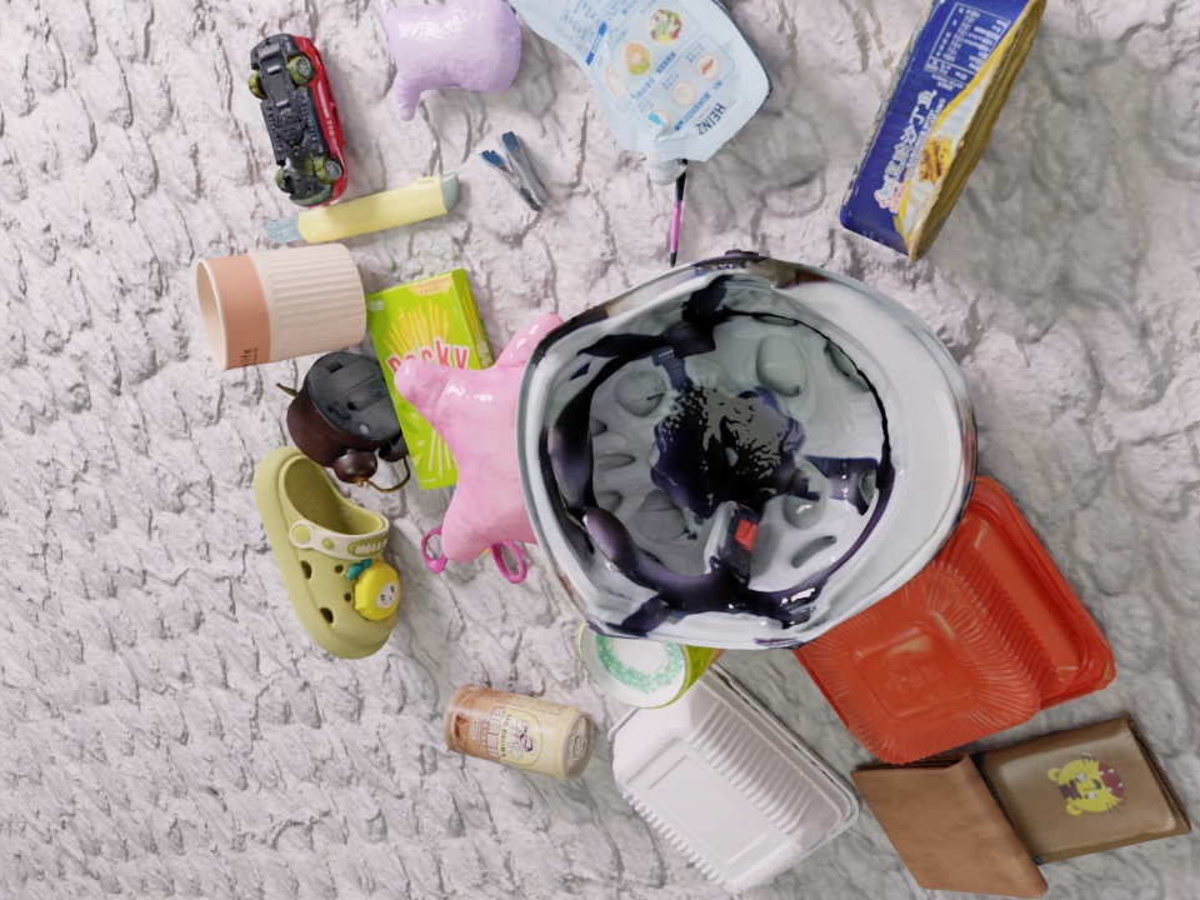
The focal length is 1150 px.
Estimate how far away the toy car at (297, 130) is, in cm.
82.9
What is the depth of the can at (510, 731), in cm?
94.3
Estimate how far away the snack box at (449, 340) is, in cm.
86.2
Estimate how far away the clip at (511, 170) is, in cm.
77.5
